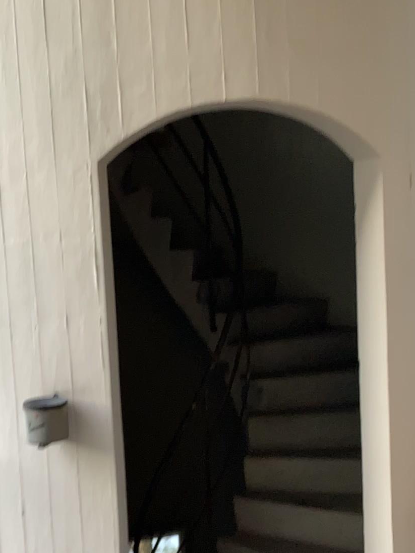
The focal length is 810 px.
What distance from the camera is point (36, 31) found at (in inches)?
114

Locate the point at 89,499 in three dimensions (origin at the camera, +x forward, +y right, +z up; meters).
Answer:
(2.95, -0.44, -0.82)

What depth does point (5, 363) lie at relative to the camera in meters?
3.02

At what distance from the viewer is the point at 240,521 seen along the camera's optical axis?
4135 mm

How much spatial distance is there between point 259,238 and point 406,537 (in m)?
2.03

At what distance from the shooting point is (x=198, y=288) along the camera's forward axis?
15.1 feet

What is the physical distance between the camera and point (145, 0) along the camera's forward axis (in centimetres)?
284

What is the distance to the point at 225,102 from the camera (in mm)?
2873

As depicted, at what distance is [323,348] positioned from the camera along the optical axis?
4.71m

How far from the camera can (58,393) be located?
2.94m

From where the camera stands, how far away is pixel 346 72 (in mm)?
3018

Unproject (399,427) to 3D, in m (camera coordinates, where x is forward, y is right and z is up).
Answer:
(3.16, 0.76, -0.60)

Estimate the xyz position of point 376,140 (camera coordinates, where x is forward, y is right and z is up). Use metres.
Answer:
(3.14, 0.65, 0.52)
